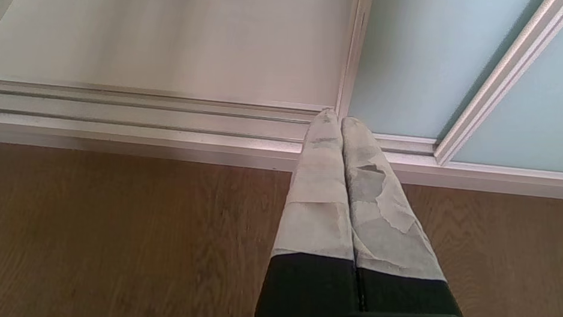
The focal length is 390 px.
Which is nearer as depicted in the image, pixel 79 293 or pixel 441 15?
pixel 441 15

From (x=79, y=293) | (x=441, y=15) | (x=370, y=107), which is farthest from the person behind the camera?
(x=79, y=293)

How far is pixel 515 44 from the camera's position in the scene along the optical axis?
0.385 meters

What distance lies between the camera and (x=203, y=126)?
2.282 feet

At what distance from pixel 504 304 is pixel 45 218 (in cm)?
81.9

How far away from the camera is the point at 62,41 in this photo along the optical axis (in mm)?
774

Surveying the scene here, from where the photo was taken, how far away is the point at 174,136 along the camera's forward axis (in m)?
0.691

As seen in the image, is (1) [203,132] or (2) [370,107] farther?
(1) [203,132]

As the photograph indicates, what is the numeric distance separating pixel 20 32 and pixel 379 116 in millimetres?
727

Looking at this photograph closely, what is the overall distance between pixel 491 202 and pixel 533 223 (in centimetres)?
8.4

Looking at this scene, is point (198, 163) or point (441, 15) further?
point (198, 163)

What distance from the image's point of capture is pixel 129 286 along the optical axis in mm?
661

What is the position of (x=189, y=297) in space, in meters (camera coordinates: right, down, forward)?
(-0.152, 0.229, 0.653)

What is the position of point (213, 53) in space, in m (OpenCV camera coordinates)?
(-0.131, -0.205, 0.754)

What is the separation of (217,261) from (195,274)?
0.134 ft

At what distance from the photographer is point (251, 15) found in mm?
789

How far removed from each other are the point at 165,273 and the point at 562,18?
0.651m

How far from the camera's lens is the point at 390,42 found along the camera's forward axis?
44.6 cm

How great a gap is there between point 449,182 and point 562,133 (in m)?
0.219

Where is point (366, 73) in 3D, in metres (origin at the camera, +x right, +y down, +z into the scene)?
(0.115, -0.114, 0.507)

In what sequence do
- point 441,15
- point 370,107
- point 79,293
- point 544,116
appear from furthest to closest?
point 79,293 → point 370,107 → point 544,116 → point 441,15

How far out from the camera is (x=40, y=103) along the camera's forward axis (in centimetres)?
72.1

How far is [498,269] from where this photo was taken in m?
0.671
